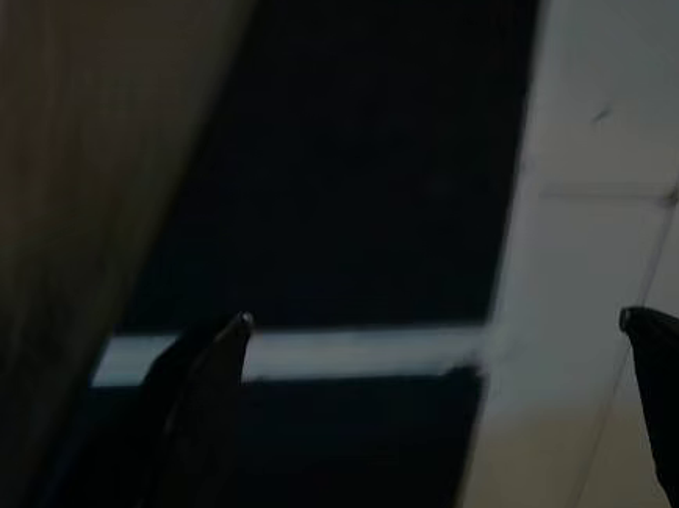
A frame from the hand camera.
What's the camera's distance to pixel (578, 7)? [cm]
Roughly 49.3 centimeters
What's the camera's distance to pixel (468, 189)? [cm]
Roughly 55.9 centimeters
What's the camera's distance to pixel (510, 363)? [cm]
Roughly 66.7 centimeters
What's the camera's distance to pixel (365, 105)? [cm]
Roughly 51.6 centimeters
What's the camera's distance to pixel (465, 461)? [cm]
Roughly 73.9 centimeters
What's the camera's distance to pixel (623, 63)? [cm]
Roughly 51.6 centimeters
